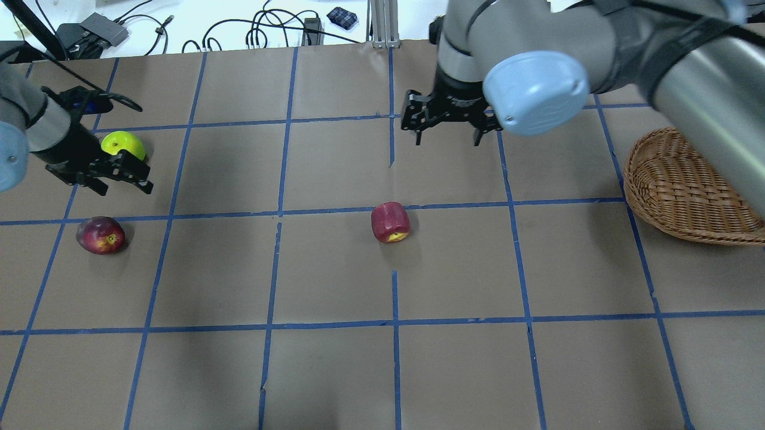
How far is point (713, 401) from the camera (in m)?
0.709
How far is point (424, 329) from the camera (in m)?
0.777
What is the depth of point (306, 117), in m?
0.994
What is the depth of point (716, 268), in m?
0.798
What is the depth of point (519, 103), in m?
0.340
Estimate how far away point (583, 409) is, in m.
0.714
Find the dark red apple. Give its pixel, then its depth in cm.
(100, 235), 82.0 cm
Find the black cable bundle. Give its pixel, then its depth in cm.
(277, 21), 122.5 cm
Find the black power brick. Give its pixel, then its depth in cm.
(314, 33), 117.7 cm
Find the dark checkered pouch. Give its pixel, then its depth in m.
(346, 20), 1.205 m
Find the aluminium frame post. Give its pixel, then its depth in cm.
(382, 15), 98.0 cm
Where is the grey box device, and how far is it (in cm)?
(89, 39), 122.8 cm
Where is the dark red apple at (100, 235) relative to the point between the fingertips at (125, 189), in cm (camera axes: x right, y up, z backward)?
-8.5, -8.7, -5.8
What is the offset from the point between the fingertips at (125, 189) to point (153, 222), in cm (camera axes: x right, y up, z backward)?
-2.6, -6.3, -13.9
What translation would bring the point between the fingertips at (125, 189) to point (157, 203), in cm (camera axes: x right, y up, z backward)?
-2.6, -2.2, -15.5
